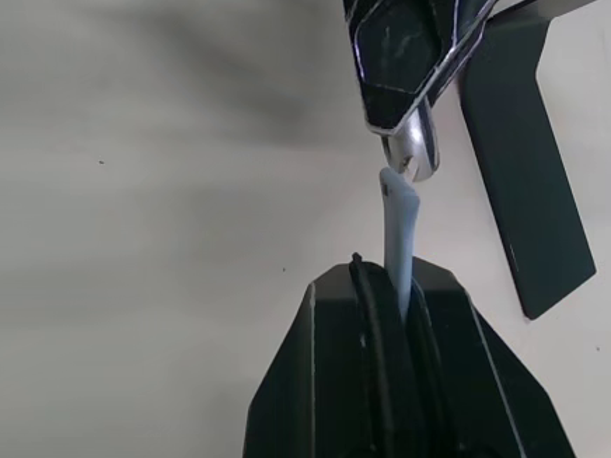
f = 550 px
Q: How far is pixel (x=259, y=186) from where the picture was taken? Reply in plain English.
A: Depth: 15.1 cm.
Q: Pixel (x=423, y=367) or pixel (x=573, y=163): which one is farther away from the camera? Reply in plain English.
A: Pixel (x=573, y=163) is the more distant one.
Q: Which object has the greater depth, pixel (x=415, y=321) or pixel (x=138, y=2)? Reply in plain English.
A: Looks like pixel (x=138, y=2).
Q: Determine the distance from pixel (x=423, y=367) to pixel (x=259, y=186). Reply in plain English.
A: My estimate is 9.2 cm.
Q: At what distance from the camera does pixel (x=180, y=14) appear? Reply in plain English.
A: Roughly 14.5 cm from the viewpoint.
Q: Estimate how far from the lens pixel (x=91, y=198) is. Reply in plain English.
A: Maybe 12.7 cm.
